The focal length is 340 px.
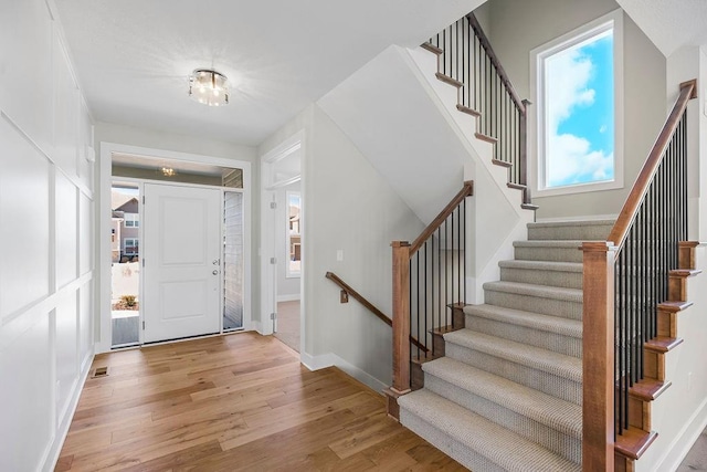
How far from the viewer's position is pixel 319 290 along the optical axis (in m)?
3.36

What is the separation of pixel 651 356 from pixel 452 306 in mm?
1329

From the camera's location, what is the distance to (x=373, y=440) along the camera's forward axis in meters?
2.19

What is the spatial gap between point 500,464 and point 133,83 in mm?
3760

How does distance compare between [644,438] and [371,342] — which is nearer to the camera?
[644,438]

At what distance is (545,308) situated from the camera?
2.56 meters

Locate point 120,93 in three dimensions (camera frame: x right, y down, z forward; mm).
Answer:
(-2076, -1272, 3029)

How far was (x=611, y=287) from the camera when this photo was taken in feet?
4.95

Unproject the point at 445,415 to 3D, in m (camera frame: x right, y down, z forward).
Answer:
(0.59, 1.15, 2.18)

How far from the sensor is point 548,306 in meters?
2.54

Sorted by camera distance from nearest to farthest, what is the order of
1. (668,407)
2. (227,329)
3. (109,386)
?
(668,407) < (109,386) < (227,329)

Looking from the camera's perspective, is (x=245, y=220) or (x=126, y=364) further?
(x=245, y=220)

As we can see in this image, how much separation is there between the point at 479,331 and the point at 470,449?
98 cm

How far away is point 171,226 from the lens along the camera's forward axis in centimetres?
425

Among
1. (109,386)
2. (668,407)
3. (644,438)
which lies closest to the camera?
(644,438)

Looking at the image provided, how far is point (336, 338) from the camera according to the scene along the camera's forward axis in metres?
3.48

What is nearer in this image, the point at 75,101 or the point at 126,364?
the point at 75,101

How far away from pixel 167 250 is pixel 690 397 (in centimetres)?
502

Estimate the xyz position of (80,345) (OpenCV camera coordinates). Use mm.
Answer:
(-2298, 919, 2852)

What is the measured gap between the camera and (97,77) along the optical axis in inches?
108

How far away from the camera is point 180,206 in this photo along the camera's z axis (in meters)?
4.31

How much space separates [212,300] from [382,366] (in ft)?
7.79

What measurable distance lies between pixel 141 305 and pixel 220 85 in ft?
9.30
